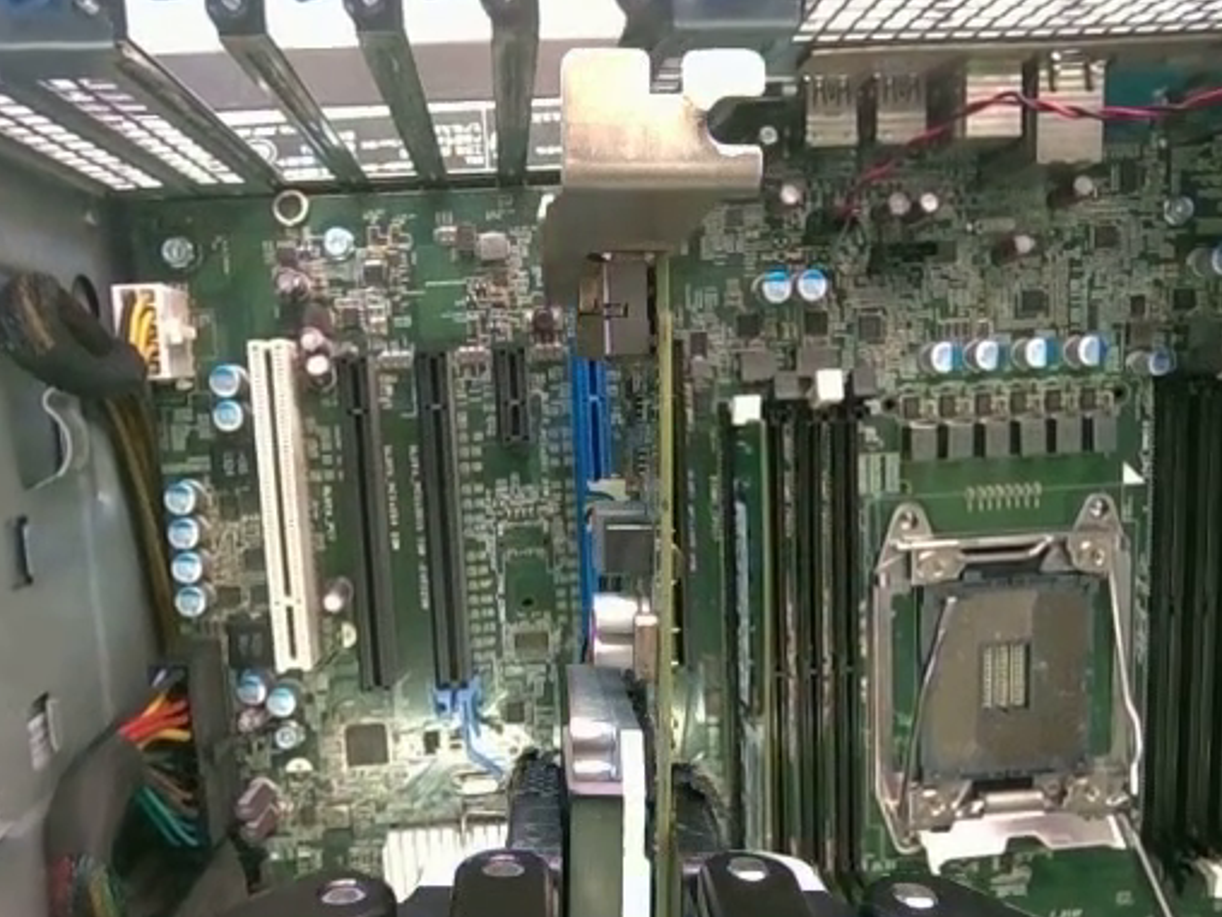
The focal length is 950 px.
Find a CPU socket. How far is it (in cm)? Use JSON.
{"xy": [1004, 696], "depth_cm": 27.2}
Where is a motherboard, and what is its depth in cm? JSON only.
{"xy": [992, 400], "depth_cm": 26.1}
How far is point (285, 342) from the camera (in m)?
0.236
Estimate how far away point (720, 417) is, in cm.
25.8
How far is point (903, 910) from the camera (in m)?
0.097
